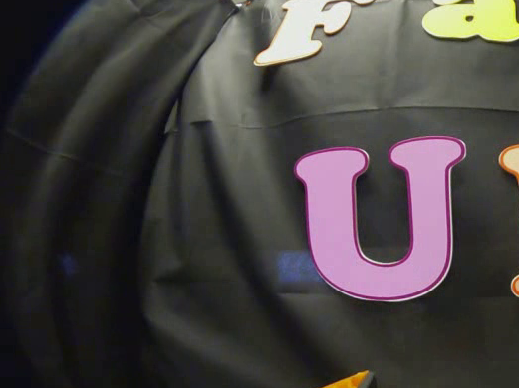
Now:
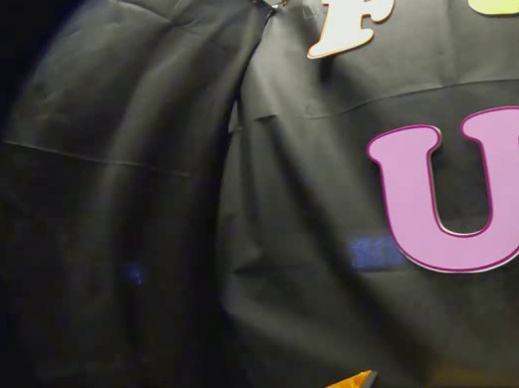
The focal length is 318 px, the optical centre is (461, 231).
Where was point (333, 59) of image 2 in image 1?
[276, 68]
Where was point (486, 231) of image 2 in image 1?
[405, 261]
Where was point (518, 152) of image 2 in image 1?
[443, 184]
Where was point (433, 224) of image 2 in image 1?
[353, 250]
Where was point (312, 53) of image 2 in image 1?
[259, 59]
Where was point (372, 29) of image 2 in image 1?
[321, 41]
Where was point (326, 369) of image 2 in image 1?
[247, 385]
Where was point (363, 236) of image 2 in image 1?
[283, 256]
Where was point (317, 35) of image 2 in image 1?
[268, 41]
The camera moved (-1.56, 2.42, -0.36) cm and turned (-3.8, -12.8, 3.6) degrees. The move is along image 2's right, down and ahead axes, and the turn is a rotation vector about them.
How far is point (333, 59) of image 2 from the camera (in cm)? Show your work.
Same point in image 1: (276, 68)
Lens distortion: too large to triangulate
Depth by eye ≈ 61.5 cm
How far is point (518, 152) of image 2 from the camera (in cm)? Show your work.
Same point in image 1: (443, 184)
Lens distortion: too large to triangulate
Depth by eye ≈ 54.0 cm
